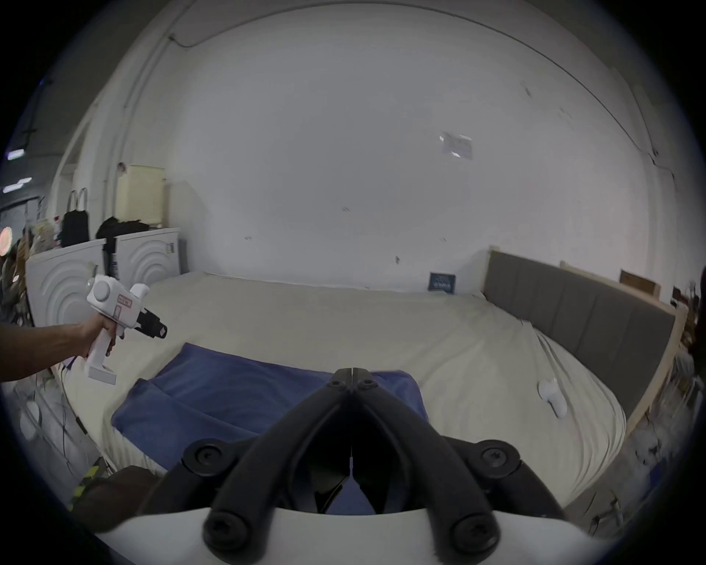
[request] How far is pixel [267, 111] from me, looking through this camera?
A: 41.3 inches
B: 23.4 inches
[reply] A
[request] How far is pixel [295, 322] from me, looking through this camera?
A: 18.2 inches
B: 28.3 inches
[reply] B
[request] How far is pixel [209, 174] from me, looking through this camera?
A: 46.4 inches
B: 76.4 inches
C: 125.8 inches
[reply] A
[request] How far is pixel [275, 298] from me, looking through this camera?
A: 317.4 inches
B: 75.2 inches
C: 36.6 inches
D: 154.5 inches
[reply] C
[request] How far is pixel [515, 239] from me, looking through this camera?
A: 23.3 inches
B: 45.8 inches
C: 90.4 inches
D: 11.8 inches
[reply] B
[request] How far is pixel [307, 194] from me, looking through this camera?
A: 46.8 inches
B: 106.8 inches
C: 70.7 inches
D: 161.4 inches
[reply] A
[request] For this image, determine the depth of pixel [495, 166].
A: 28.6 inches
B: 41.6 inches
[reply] B
